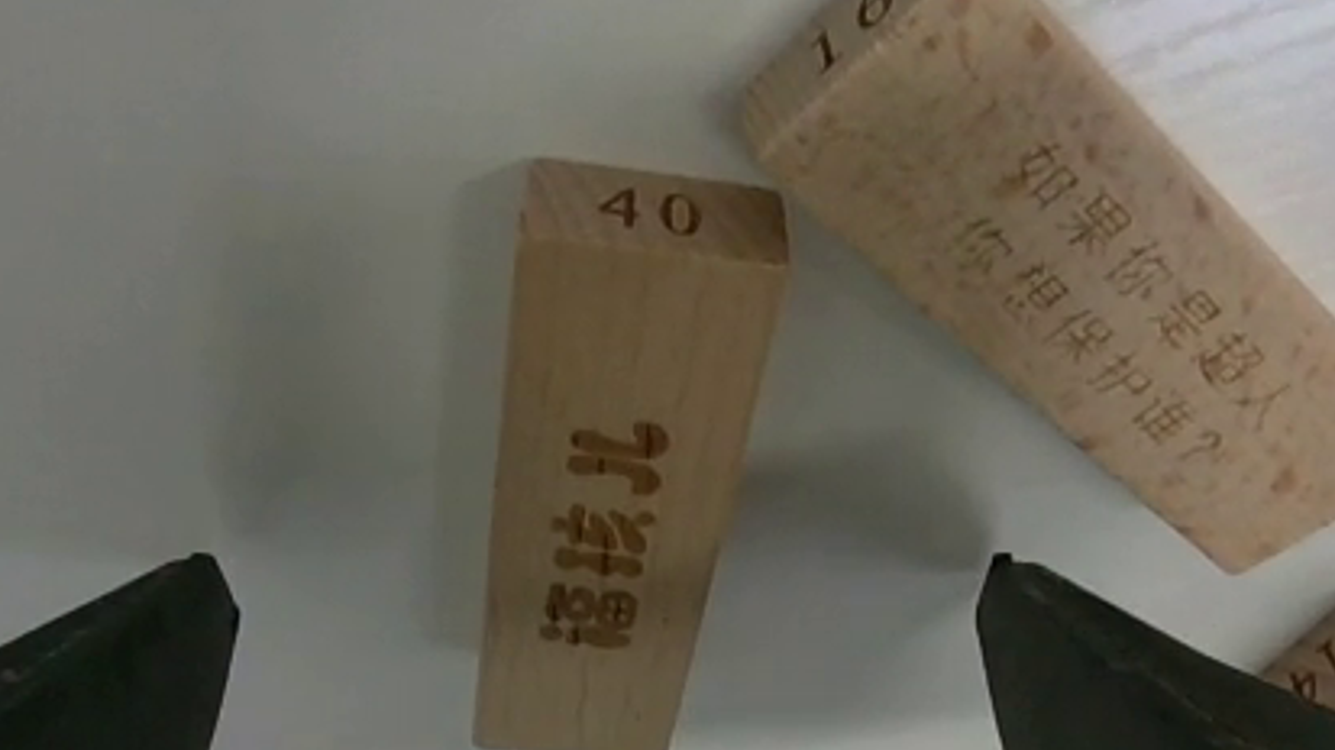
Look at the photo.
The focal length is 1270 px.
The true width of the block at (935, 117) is 1.0 in.
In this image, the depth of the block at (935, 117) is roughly 4.1 in.
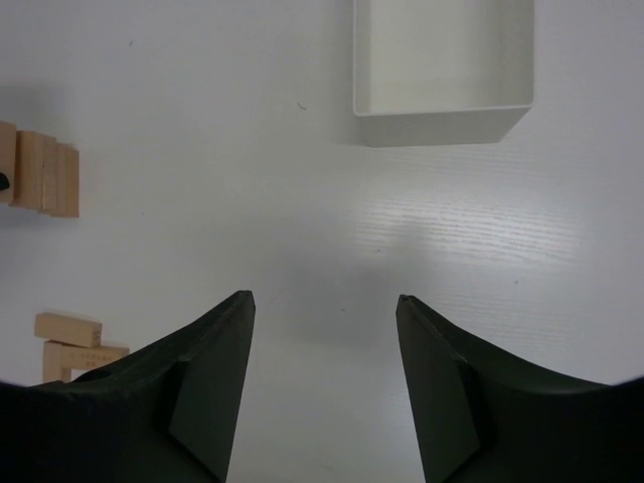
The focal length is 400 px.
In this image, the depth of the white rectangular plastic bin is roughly 14.0 in.
